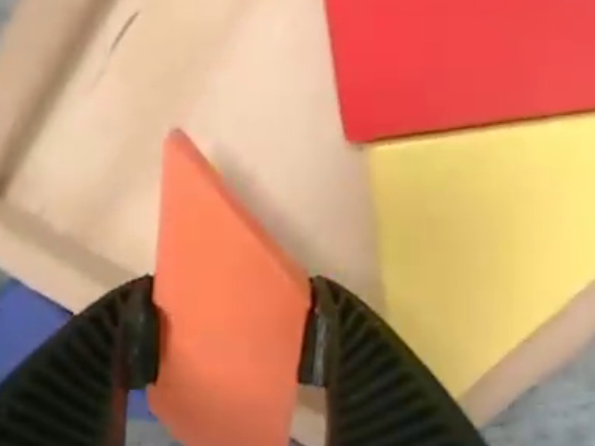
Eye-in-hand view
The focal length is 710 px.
Is distance camera to the tray seen at [47, 67] smaller than 7 inches?
=> yes
Tell me how far into the scene the yellow triangle seen at [530, 222] sits, measured from the camera. Give it in inches.
=> approximately 5.6 inches
Depth estimate for point [33, 317], please. Give it in inches.
=> approximately 6.1 inches
depth from camera for point [494, 173]
Give it in inches.
=> approximately 5.4 inches
